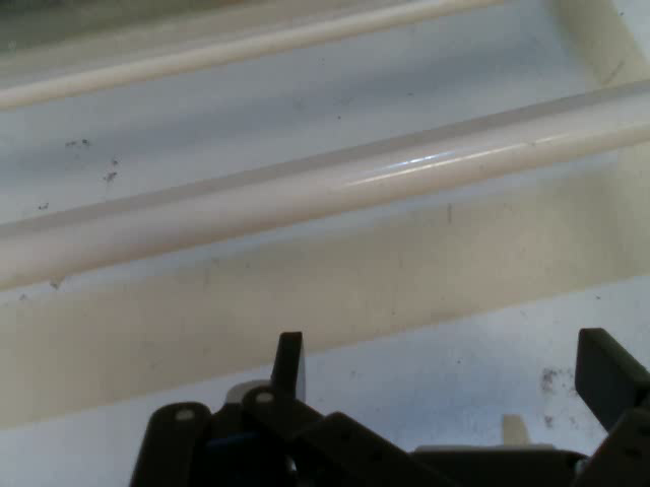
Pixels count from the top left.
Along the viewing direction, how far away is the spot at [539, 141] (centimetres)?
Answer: 18.5 cm
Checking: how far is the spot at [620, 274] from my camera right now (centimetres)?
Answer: 26.8 cm
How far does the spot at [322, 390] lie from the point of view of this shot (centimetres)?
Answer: 25.3 cm
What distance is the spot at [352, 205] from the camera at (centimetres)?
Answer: 18.9 cm
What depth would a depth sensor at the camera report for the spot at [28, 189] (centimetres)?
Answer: 32.0 cm
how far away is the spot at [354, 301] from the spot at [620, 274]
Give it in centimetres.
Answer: 11.5 cm
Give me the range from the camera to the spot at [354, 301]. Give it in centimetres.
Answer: 27.2 cm
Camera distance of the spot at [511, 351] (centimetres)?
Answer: 25.5 cm
